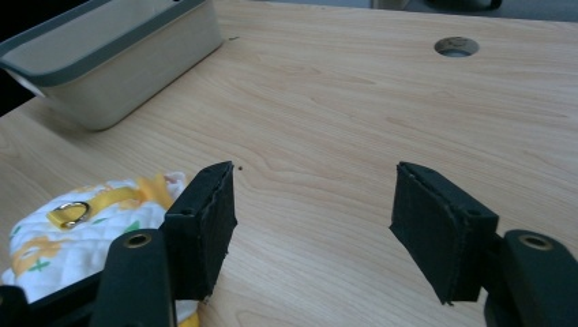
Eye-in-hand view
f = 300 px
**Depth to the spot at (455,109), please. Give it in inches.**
about 11.5 inches

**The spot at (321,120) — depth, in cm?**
about 31.7 centimetres

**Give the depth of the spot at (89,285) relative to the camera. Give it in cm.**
about 6.0 centimetres

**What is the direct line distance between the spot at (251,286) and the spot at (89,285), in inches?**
about 6.5 inches

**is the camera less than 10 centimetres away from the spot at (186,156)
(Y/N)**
N

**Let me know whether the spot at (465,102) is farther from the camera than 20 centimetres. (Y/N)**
Y

